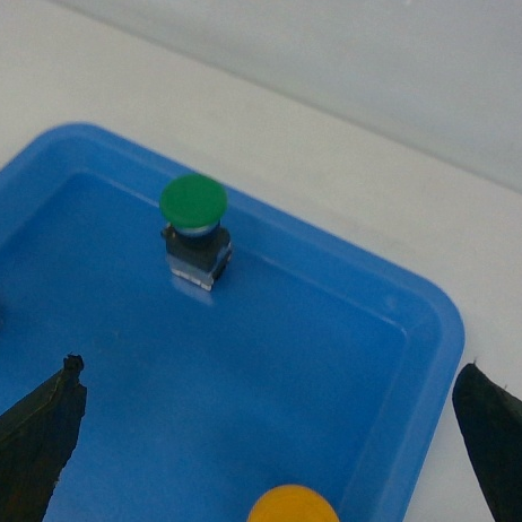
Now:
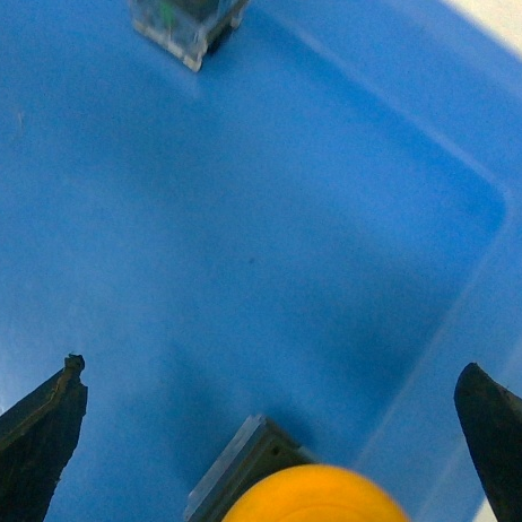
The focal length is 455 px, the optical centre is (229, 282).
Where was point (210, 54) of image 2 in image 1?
[216, 280]
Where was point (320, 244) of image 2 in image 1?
[297, 379]
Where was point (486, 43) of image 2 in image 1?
[364, 254]
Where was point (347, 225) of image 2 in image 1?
[311, 364]
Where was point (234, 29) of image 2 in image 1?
[228, 263]
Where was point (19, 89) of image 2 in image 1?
[115, 317]
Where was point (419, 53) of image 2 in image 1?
[332, 262]
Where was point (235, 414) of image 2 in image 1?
hidden
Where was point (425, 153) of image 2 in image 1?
[351, 313]
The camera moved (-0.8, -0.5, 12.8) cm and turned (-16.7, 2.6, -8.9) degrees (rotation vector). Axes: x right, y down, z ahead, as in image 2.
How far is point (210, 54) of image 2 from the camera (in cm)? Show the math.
In image 1: (216, 280)
Lens distortion: small
Corrected for the turn = (216, 280) rotated by (16.7, -2.6, 8.9) degrees = (205, 140)
Shift in y = 140 - 54 = 86 px
Pixels from centre = 140 - 282 = -142 px
Depth = (focal length * move down - pixels from centre * move ahead) / shift = (455 * (-0.5) - (-142) * 12.8) / 86 = (-227.5 - (-1817.6)) / 86 = 1590.1 / 86 = 18.5 cm
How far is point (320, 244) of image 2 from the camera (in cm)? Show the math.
In image 1: (297, 379)
Lens distortion: small
Corrected for the turn = (297, 379) rotated by (16.7, -2.6, 8.9) degrees = (270, 253)
Shift in x = 270 - 320 = -50 px
Pixels from centre = 270 - 229 = 41 px
Depth = (focal length * move right - pixels from centre * move ahead) / shift = (455 * (-0.8) - 41 * 12.8) / (-50) = (-364 - 524.8) / (-50) = -888.8 / (-50) = 17.8 cm
